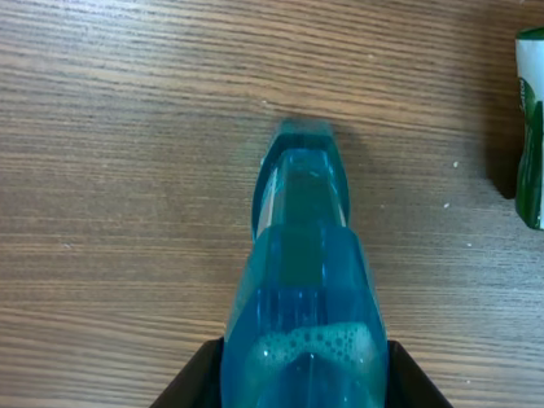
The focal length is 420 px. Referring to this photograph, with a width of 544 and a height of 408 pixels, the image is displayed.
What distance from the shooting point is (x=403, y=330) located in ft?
0.79

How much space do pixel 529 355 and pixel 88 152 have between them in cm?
27.8

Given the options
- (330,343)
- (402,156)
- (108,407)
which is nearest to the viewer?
(330,343)

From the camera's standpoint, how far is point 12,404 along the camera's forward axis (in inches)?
10.76

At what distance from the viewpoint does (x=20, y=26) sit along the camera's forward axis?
176mm

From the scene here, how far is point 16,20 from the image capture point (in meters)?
0.17

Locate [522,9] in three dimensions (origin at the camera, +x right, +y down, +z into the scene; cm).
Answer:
(10.4, -8.0, 16.6)

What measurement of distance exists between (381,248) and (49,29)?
17.8 cm

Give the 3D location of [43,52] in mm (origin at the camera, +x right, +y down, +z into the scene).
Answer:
(-93, -62, 180)

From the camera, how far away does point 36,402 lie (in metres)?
0.27

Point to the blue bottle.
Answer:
[306, 329]

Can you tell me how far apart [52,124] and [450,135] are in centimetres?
17.9

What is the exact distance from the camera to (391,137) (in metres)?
0.19

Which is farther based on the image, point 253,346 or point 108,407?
point 108,407

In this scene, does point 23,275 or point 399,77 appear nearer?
point 399,77

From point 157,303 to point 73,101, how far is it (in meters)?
0.11

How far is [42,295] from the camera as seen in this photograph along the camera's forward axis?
0.23 meters

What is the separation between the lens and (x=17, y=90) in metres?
0.19
